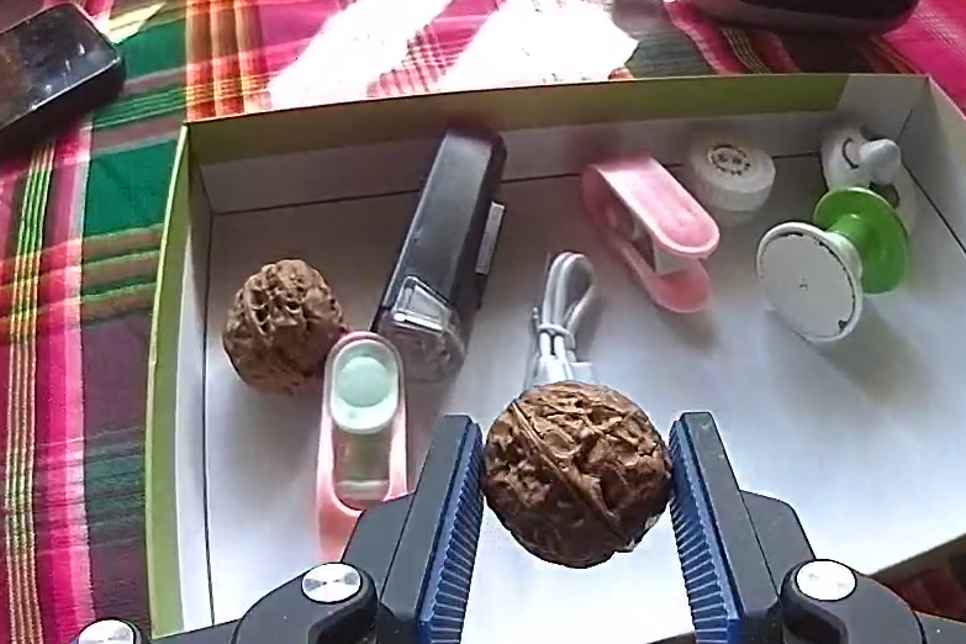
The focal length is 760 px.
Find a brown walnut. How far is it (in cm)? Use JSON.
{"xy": [577, 474], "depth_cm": 10.3}
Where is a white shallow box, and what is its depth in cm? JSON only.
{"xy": [895, 454], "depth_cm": 17.8}
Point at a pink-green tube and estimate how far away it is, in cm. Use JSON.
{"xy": [363, 433], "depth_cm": 14.2}
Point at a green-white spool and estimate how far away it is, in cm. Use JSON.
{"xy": [830, 254], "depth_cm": 18.0}
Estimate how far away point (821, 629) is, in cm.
7.0
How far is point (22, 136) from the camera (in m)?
0.21
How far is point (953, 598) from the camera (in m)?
0.15
